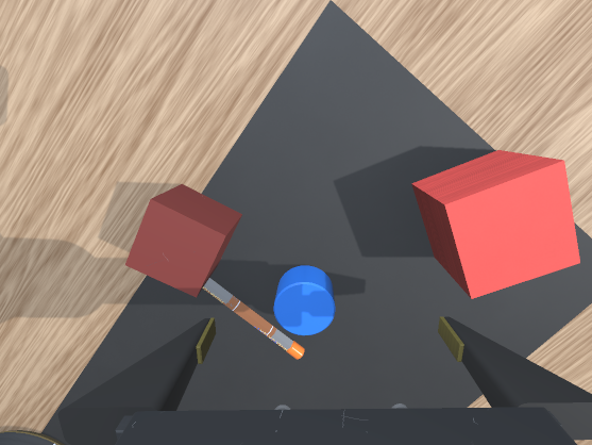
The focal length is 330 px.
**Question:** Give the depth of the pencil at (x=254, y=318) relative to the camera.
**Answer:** 19.2 cm

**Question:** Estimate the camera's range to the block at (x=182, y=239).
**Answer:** 14.9 cm

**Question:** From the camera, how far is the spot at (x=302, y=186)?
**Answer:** 17.5 cm

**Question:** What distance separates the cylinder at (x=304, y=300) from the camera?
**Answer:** 17.0 cm

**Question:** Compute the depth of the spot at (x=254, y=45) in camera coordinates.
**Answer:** 15.7 cm

